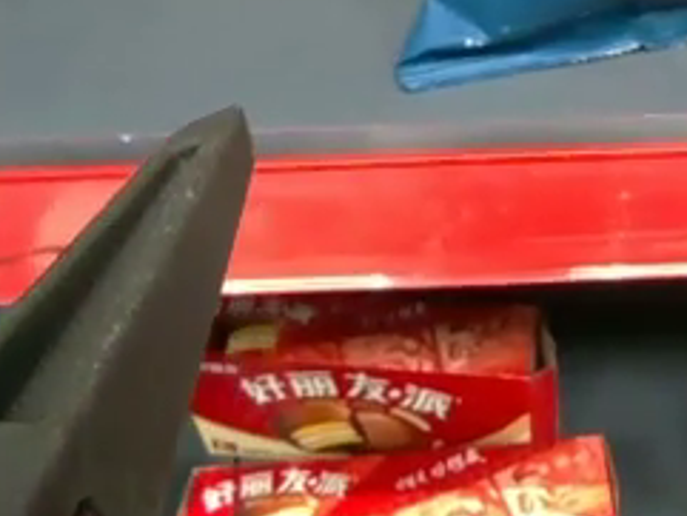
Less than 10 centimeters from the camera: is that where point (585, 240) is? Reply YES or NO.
NO

